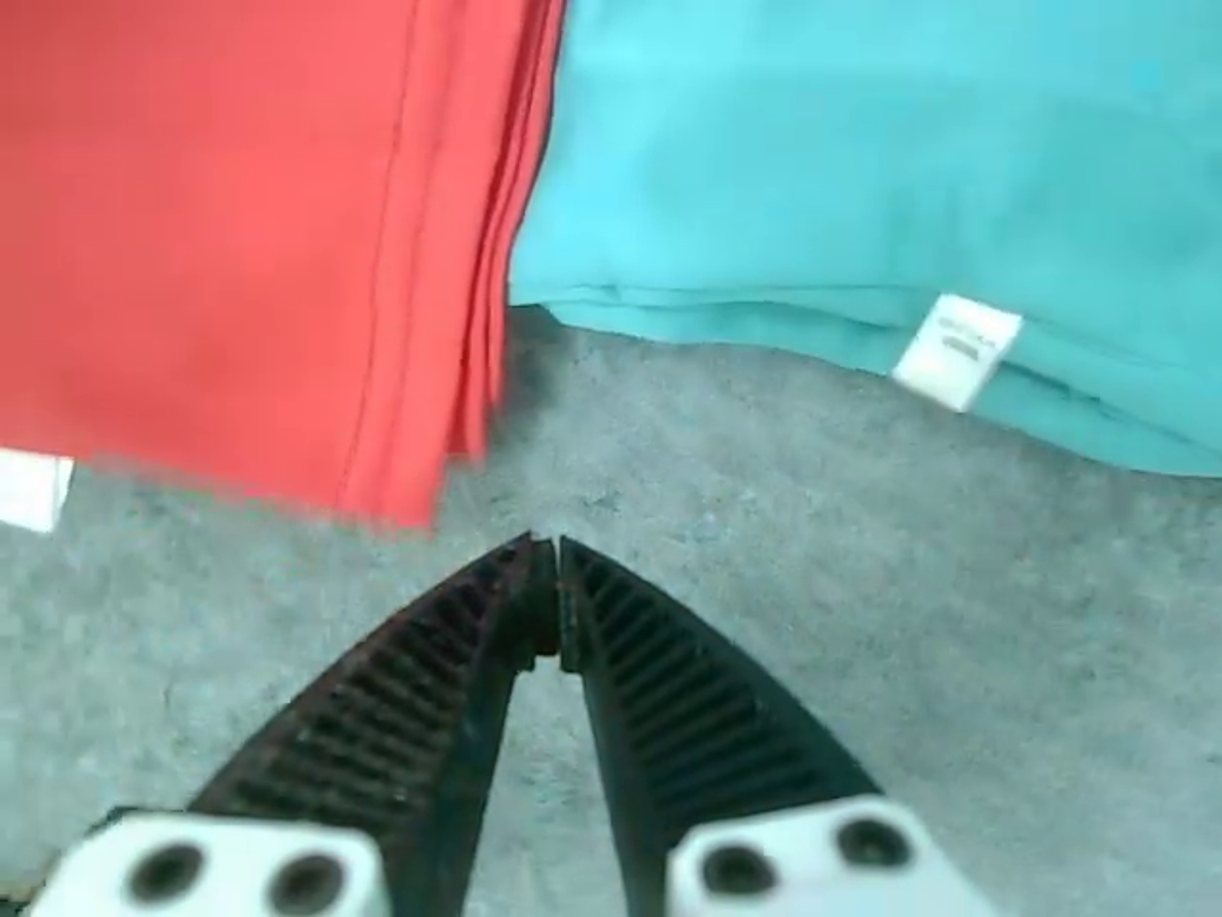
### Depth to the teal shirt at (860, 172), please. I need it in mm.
around 136 millimeters

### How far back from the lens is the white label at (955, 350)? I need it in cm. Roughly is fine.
around 15 centimeters

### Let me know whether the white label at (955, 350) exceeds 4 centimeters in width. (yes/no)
no

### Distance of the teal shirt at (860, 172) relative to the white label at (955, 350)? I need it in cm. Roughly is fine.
around 4 centimeters

